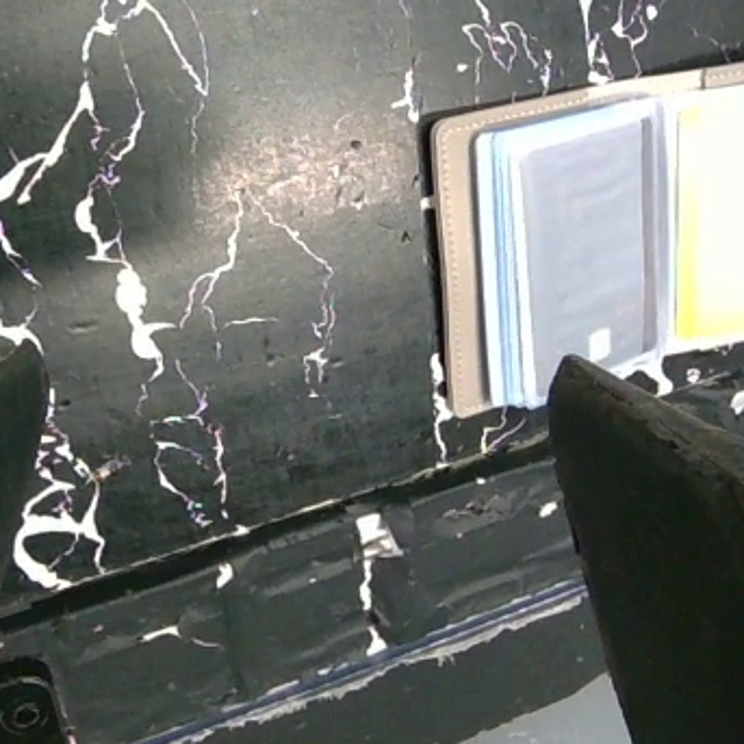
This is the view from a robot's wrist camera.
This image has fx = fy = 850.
Starting at the yellow-orange plastic card seen at 742,207 in the picture, which horizontal direction leads toward the pale bluish-grey plastic card seen at 580,239, right or left? Answer: left
If the arm jogs its gripper a bit to the right in the camera image, does that move it away from or toward the yellow-orange plastic card seen at 742,207? Answer: toward
